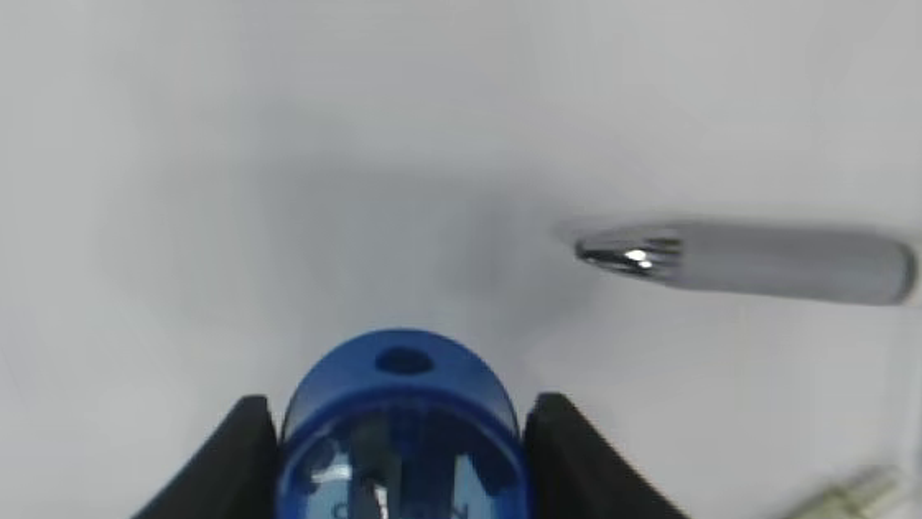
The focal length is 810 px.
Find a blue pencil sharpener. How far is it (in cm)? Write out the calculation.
Pixel: (404, 501)
Endpoints: (280, 476), (526, 476)
Span in pixels = 526 − 280 = 246 px
Physical span ≈ 3.0 cm
Depth = focal length × physical span / span in pixels = 810 × 3.0 / 246 = 9.9 cm
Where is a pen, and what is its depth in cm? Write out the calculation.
Pixel: (853, 267)
Endpoints: (750, 291), (754, 226)
Span in pixels = √((754 − 750)² + (291 − 226)²) = 65 px
Physical span ≈ 1.1 cm
Depth = focal length × physical span / span in pixels = 810 × 1.1 / 65 = 13.7 cm
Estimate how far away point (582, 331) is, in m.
0.146
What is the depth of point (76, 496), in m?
0.160
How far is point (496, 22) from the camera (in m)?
0.126
